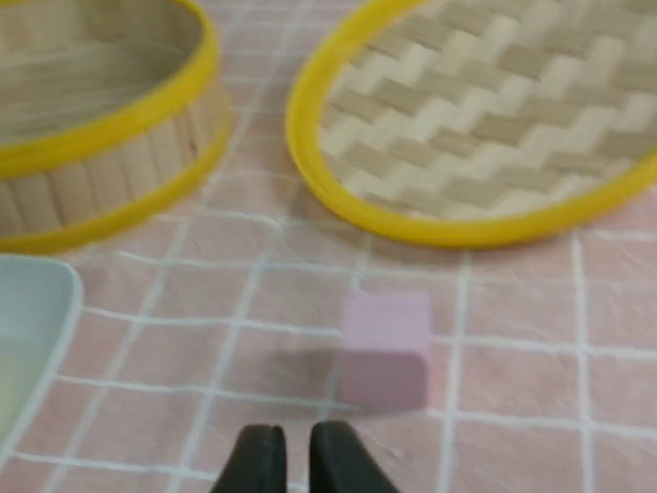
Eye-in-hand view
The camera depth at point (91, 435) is 12.6 inches.
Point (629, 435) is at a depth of 11.9 inches.
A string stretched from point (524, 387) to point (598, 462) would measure 1.6 inches.
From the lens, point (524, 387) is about 12.7 inches away.
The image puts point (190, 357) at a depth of 13.8 inches.
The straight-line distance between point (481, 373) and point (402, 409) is 1.5 inches.
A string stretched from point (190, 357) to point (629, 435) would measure 7.0 inches.
